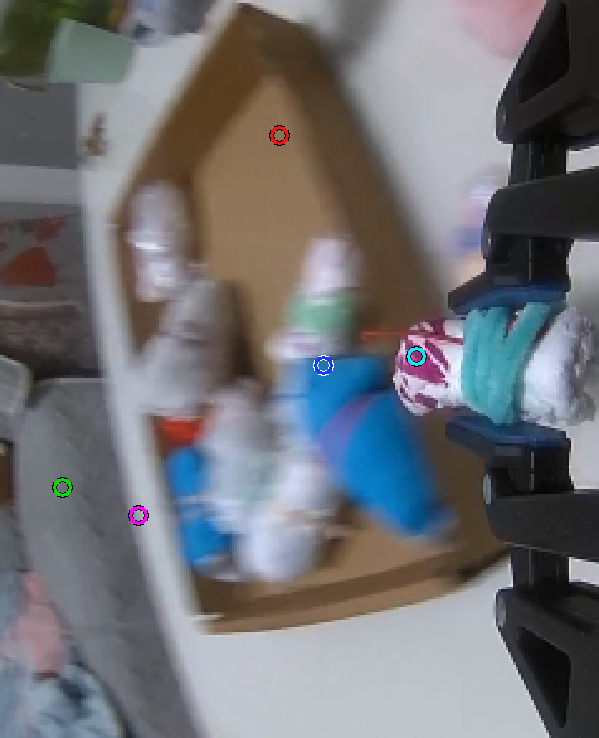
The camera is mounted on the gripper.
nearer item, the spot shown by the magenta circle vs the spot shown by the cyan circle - The spot shown by the cyan circle
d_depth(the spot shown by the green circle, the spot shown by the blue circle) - 88 centimeters
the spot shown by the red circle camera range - 32 centimeters
